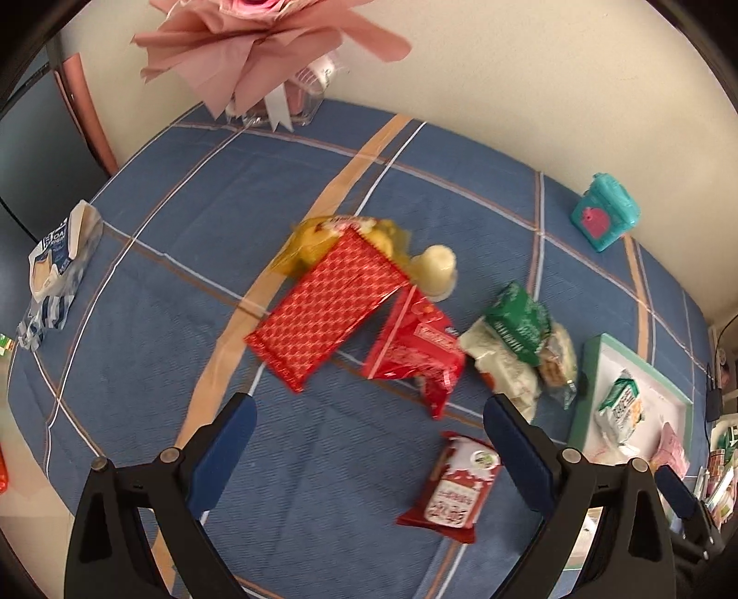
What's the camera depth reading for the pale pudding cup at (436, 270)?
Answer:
0.217 m
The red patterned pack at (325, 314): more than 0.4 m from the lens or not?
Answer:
no
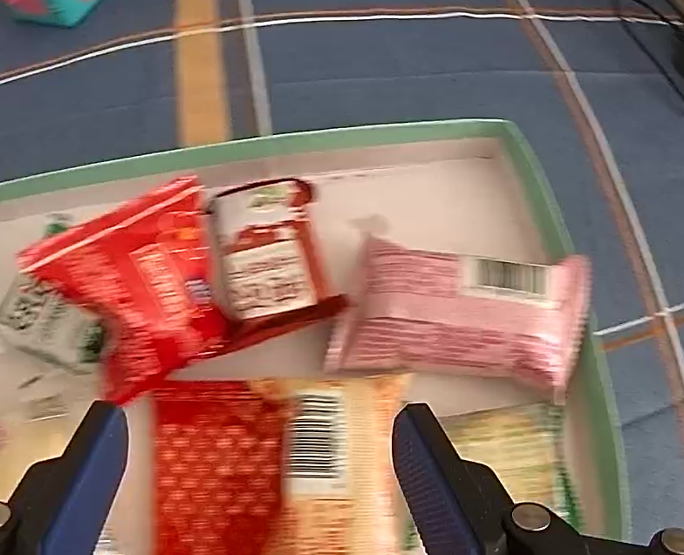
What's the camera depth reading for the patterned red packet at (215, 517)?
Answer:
0.195 m
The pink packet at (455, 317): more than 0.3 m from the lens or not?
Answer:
no
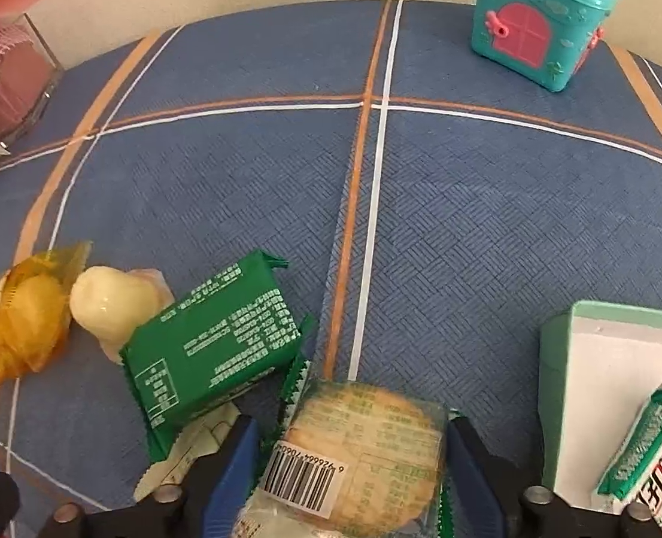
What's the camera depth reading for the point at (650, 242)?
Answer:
0.136 m
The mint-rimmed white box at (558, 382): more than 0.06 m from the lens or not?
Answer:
yes
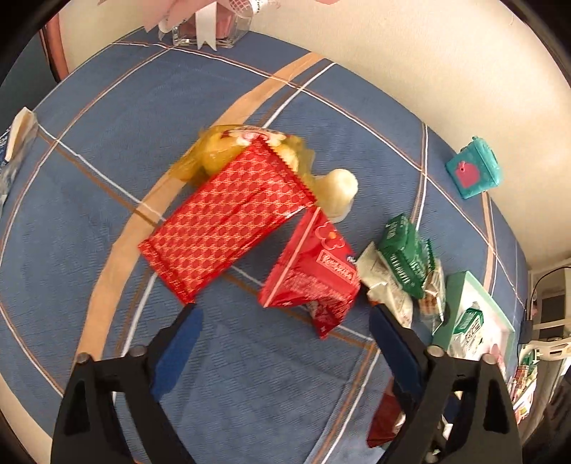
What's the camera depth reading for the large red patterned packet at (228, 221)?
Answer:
0.138 m
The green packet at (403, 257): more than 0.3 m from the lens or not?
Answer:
no
